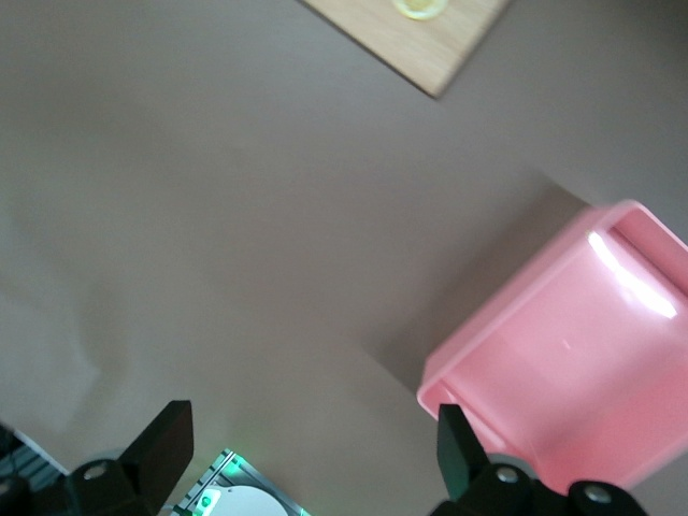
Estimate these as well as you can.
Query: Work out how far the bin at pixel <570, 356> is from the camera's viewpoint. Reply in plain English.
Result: Estimated at 55.4 cm.
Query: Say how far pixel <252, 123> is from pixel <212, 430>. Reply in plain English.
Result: Estimated: 48.6 cm.
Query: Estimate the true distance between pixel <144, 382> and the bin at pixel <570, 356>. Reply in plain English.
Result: Somewhere around 64.8 cm.
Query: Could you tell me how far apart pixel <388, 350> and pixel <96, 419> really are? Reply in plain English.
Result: That's roughly 52.6 cm.
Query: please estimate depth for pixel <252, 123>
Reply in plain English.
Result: 56.9 cm from the camera.
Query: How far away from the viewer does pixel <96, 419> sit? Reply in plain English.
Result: Roughly 71.1 cm from the viewpoint.
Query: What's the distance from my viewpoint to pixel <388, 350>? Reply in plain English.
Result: Approximately 59.7 cm.
